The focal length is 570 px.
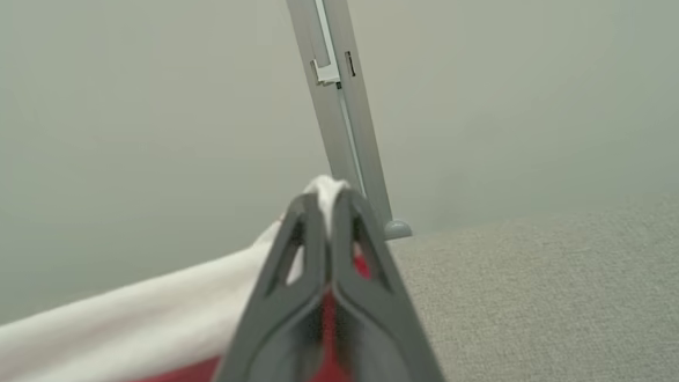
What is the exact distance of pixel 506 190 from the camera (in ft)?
2.37

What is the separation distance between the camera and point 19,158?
0.77 m

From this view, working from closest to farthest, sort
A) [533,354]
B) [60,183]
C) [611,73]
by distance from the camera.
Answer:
[533,354]
[611,73]
[60,183]

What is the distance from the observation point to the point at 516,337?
0.35m

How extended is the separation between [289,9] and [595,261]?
44.5 cm

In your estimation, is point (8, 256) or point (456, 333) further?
point (8, 256)

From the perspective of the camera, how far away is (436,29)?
668mm

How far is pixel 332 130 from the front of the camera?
0.71m

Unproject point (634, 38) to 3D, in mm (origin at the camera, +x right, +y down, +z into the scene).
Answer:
(331, -172, 650)

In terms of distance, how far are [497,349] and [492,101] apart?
0.41m

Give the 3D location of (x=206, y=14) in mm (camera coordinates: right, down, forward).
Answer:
(-165, -218, 685)

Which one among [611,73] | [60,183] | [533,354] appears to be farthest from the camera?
[60,183]

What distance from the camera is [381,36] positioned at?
26.65 inches

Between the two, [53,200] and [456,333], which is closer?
[456,333]

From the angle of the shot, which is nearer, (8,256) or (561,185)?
(561,185)

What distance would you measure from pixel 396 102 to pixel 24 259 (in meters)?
0.59

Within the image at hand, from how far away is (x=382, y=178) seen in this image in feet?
2.40

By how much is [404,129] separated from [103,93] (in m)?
0.39

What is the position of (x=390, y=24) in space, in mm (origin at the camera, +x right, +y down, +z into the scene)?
(59, -197, 672)

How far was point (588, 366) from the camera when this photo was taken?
32.2 centimetres

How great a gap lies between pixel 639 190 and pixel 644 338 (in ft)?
1.40

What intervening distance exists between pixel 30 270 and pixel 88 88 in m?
0.30

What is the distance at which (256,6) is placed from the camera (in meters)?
0.68
